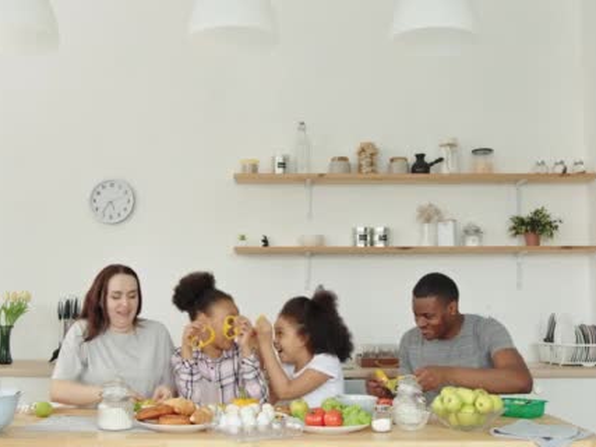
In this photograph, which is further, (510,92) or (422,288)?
(510,92)

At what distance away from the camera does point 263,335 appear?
2463 mm

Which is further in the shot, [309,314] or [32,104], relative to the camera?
[32,104]

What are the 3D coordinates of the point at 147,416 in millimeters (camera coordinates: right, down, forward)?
(-392, 502, 2133)

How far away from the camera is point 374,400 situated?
7.72 feet

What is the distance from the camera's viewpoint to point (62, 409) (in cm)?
254

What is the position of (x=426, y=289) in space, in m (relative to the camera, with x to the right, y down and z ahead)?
(0.45, 0.23, 2.90)

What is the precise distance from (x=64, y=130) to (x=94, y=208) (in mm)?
470

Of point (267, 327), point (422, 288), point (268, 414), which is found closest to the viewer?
point (268, 414)

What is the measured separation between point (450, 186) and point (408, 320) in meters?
0.77

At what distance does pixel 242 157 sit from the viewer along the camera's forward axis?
4.50m

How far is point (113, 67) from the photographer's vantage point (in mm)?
4559

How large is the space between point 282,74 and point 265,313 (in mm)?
1320

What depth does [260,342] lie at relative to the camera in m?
2.48

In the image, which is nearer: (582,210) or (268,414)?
(268,414)

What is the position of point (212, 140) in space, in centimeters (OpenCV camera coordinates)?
(-47, -46, 451)

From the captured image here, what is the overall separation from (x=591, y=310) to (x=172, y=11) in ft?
9.25

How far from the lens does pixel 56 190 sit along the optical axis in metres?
4.48

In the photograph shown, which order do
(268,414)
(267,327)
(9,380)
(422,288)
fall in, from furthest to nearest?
(9,380) → (422,288) → (267,327) → (268,414)

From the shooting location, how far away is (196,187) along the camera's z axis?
4.48m

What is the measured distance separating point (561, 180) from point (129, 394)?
120 inches

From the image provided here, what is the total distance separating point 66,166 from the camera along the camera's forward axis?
177 inches

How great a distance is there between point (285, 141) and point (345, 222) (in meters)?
0.55
